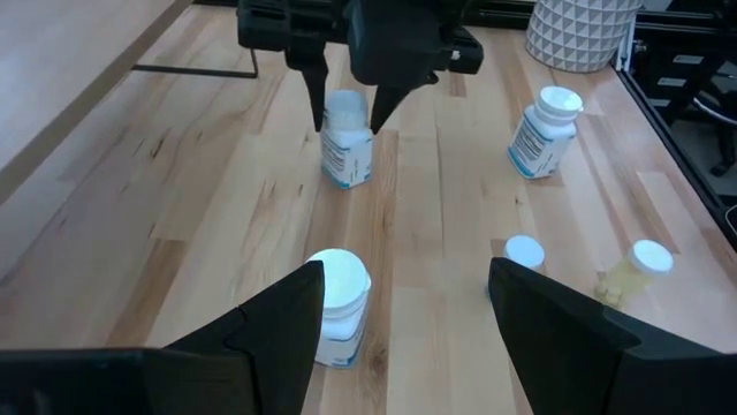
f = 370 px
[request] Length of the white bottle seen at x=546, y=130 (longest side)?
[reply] ~93 millimeters
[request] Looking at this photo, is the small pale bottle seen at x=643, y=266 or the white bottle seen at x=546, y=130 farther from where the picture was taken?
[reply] The white bottle
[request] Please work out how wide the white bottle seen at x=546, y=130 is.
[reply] ~49 millimeters
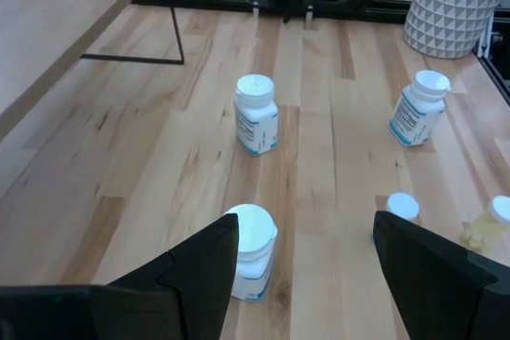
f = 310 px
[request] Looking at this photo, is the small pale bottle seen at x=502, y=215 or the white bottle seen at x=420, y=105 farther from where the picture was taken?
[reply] The white bottle
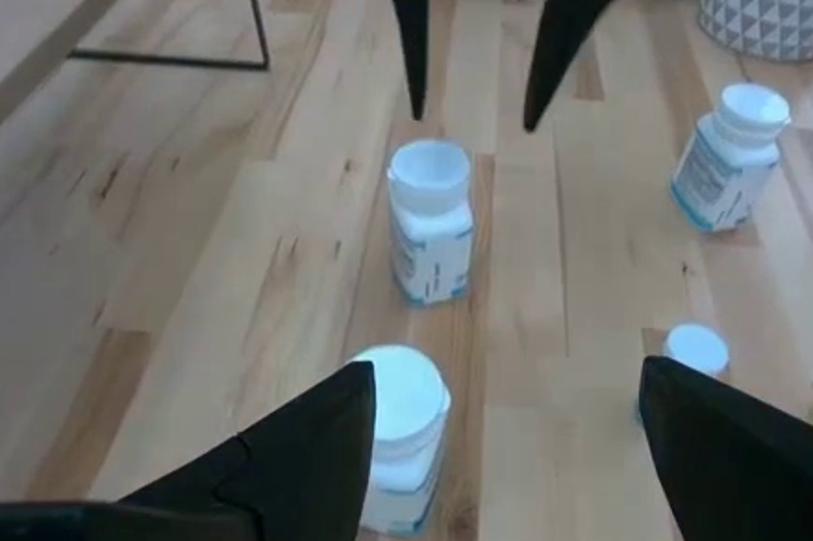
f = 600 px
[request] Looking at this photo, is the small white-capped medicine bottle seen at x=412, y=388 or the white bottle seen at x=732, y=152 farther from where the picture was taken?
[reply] The white bottle
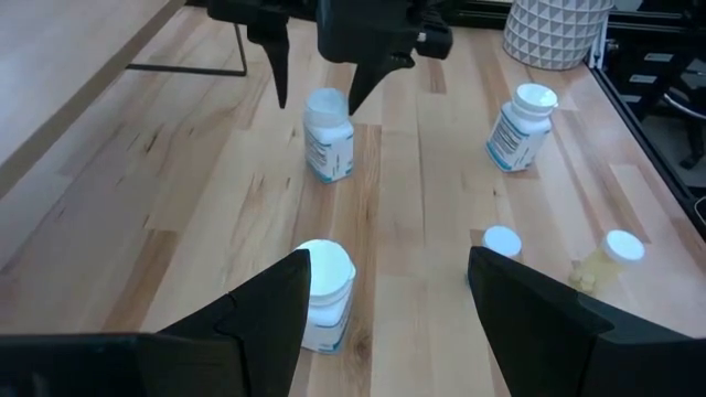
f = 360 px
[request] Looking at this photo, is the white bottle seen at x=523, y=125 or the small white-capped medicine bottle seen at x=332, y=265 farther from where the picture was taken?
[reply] The white bottle
